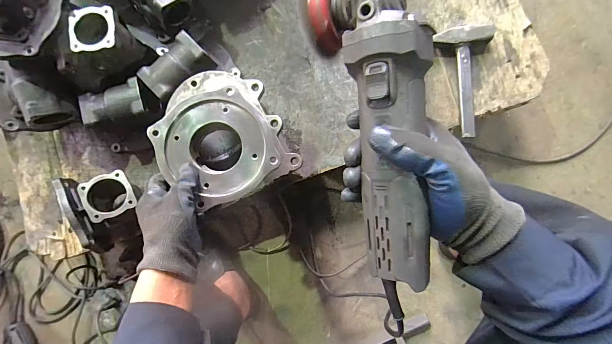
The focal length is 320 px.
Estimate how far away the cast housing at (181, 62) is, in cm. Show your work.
Opposite edges: (152, 92), (201, 46)
Real span ≈ 13.1 cm
Span in pixels = sqrt((201 - 152)^2 + (92 - 46)^2) = 67 px
Depth = focal length * real span / span in pixels = 320 * 13.1 / 67 = 62.6 cm
